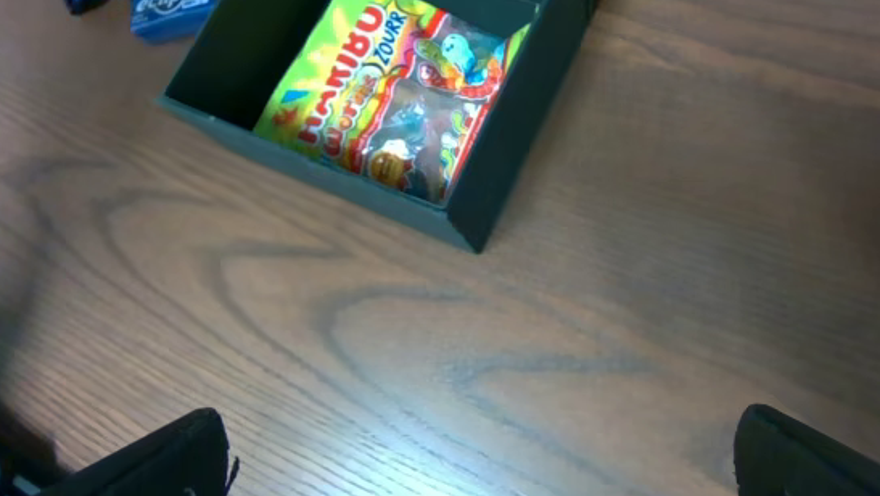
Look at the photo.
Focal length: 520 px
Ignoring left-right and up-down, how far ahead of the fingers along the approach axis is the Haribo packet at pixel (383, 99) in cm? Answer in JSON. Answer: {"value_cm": 28.1}
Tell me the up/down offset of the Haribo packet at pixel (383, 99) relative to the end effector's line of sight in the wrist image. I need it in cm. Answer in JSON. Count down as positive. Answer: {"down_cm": -2.3}
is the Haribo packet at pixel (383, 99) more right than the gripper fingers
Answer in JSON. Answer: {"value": false}
